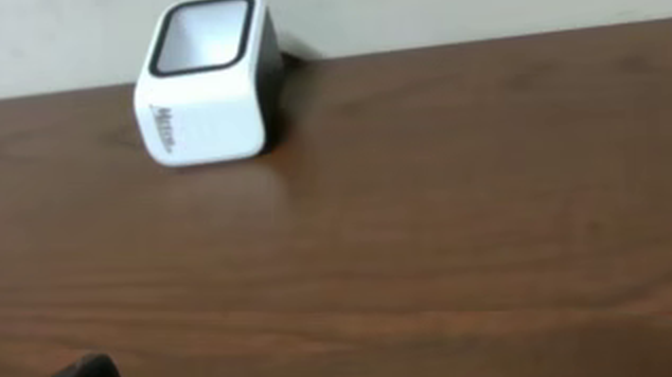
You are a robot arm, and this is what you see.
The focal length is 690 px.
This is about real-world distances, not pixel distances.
Distance (point <230, 231>, point <535, 142>) = 20 cm
point <115, 68> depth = 67 cm
point <431, 64> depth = 57 cm
sensor-to-point <293, 225> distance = 43 cm
